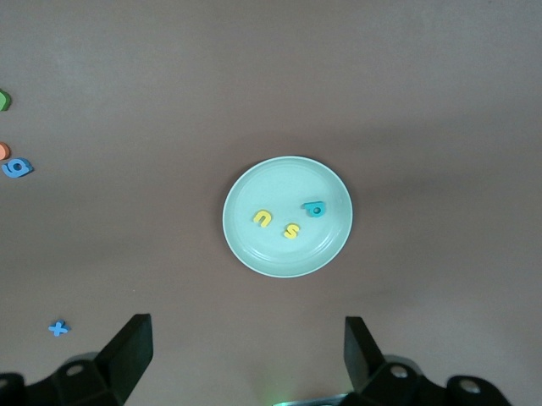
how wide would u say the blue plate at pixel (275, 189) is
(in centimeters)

about 19.6 centimetres

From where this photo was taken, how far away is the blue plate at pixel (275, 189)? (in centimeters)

about 50.2 centimetres

